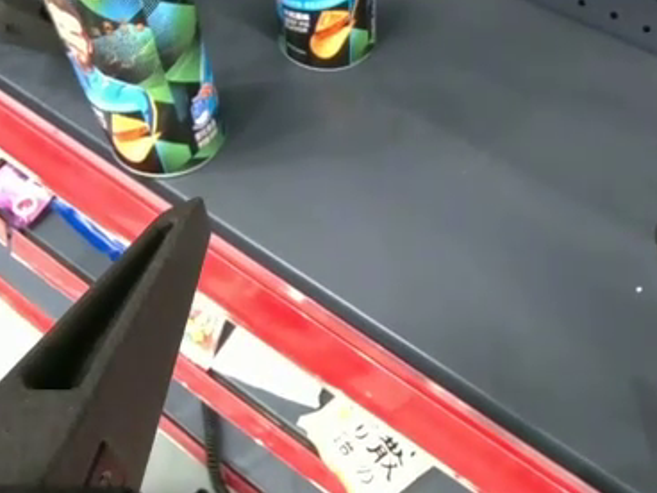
Question: closest to cam between the spot at pixel [540, 300] and the spot at pixel [598, 170]?
Answer: the spot at pixel [540, 300]

Question: Estimate depth: the spot at pixel [470, 384].
Answer: 26.4 cm

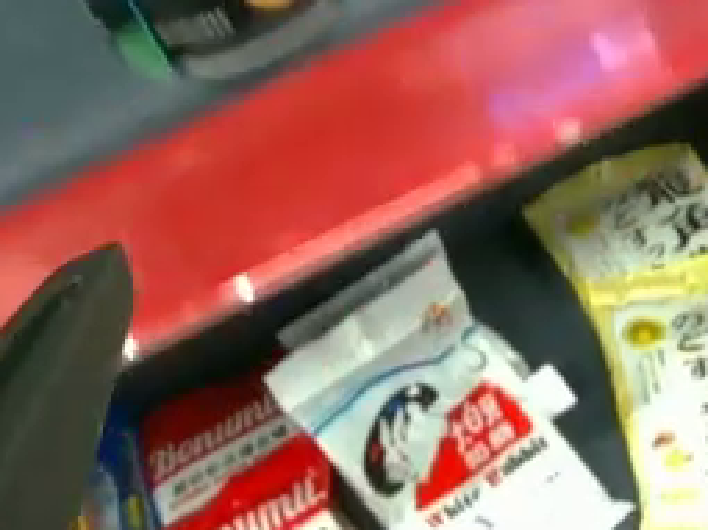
Question: closest to cam between the spot at pixel [498, 295] and the spot at pixel [187, 9]?
Answer: the spot at pixel [187, 9]

Question: Estimate depth: the spot at pixel [573, 253].
Answer: 63.6 cm

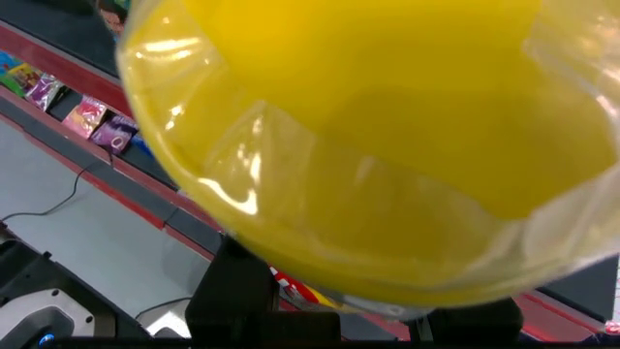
Question: closest to cam between the spot at pixel [152, 250] and the spot at pixel [64, 171]?
Answer: the spot at pixel [152, 250]

Question: Estimate depth: the spot at pixel [93, 87].
Answer: 39.7 cm

